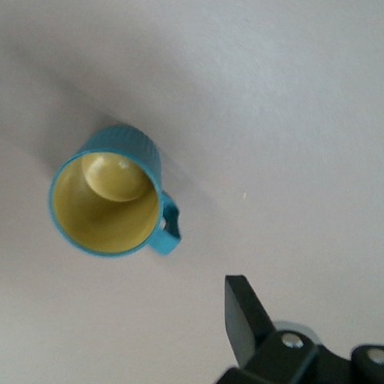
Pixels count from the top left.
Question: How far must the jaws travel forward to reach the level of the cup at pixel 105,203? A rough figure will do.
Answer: 192 mm

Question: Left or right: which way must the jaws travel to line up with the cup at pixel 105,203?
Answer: left

